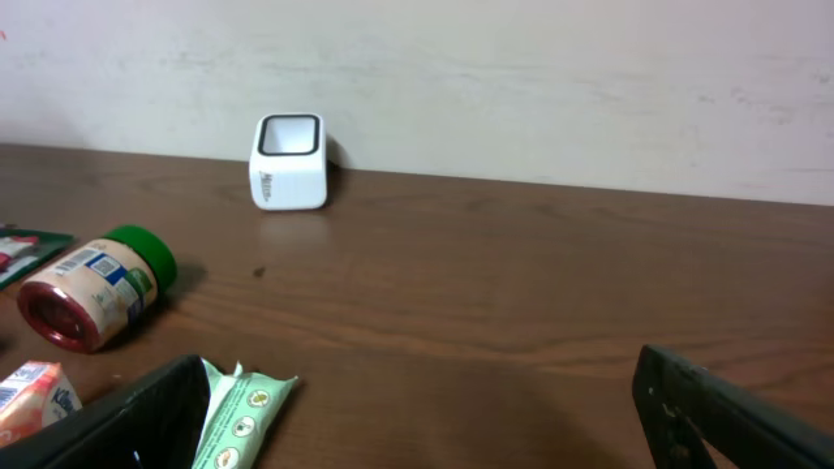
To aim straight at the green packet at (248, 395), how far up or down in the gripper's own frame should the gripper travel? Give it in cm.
12 down
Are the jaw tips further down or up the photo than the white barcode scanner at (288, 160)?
down
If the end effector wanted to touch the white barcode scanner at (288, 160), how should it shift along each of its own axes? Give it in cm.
15 left; 6 down; 41 forward
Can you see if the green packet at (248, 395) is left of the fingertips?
yes
